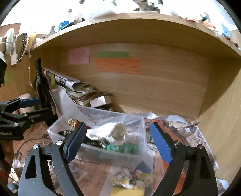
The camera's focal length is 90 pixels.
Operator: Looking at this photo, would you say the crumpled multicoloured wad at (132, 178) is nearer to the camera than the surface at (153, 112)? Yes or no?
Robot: yes
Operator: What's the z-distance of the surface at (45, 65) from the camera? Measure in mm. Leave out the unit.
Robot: 361
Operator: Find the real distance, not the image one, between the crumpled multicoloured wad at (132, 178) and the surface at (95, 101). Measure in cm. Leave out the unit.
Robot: 31.1
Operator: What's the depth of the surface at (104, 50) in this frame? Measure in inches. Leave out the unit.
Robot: 14.3
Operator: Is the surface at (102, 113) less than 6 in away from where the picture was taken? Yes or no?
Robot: no
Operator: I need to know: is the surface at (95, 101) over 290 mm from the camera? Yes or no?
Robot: yes
